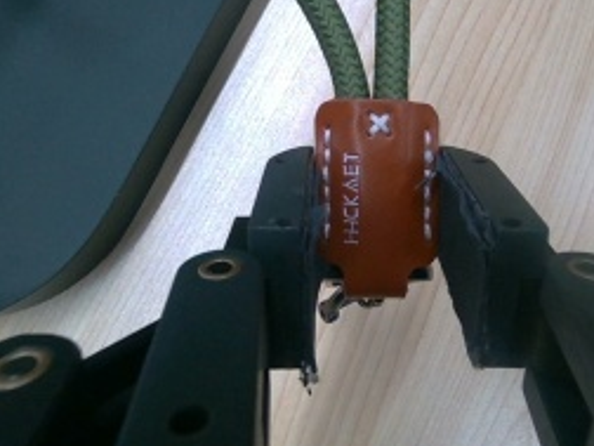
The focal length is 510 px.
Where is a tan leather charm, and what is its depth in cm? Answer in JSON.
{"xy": [375, 133], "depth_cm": 10.1}
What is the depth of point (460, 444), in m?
0.213
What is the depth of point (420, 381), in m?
0.215
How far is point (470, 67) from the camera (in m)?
0.230
